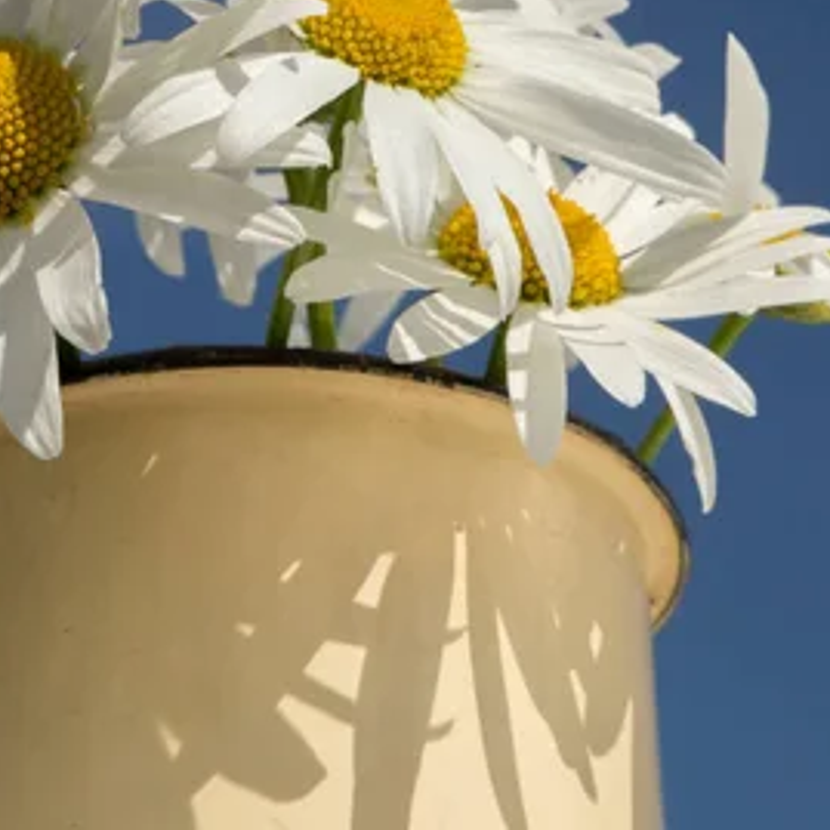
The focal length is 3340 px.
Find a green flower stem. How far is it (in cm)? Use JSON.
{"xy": [303, 254], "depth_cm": 32.7}
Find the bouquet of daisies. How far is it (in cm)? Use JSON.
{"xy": [220, 118], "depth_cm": 29.1}
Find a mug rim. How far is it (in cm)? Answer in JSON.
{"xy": [217, 359], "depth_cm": 30.2}
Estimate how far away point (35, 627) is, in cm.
30.3
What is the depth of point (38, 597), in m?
0.30
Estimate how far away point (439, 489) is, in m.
0.30
